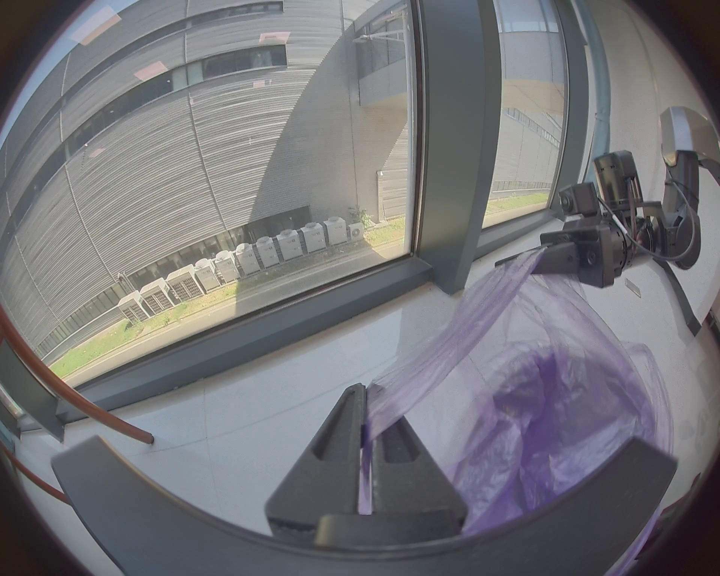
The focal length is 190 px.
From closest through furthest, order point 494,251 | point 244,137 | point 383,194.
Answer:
point 244,137, point 383,194, point 494,251

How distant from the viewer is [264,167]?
11.68 inches

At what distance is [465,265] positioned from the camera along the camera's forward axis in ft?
1.42

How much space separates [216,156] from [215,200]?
78mm

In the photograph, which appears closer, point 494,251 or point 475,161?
point 475,161

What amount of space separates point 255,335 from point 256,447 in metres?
0.21

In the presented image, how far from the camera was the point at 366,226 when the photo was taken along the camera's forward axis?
1.534 feet

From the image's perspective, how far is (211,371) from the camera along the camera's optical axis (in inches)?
13.20

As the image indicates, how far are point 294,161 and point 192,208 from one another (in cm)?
20.9

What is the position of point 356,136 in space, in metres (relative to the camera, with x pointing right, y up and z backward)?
(-0.007, 0.309, -0.335)

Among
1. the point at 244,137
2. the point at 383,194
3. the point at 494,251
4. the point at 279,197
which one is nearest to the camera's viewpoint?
the point at 244,137

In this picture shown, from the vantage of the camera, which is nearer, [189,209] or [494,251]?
[189,209]

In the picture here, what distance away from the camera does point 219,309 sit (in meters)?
0.39

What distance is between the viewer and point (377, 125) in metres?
0.34

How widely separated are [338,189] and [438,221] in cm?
23.7

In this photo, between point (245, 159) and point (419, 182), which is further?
point (419, 182)

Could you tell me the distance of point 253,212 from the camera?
33.4cm

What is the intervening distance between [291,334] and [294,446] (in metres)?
0.22

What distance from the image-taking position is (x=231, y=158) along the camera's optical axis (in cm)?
26.0

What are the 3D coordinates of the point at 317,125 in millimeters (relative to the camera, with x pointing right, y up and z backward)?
(-78, 303, -293)

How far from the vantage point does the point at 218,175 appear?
265 millimetres

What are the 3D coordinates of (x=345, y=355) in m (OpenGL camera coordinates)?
(-0.028, -0.137, -0.386)

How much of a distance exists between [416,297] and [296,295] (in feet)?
1.01
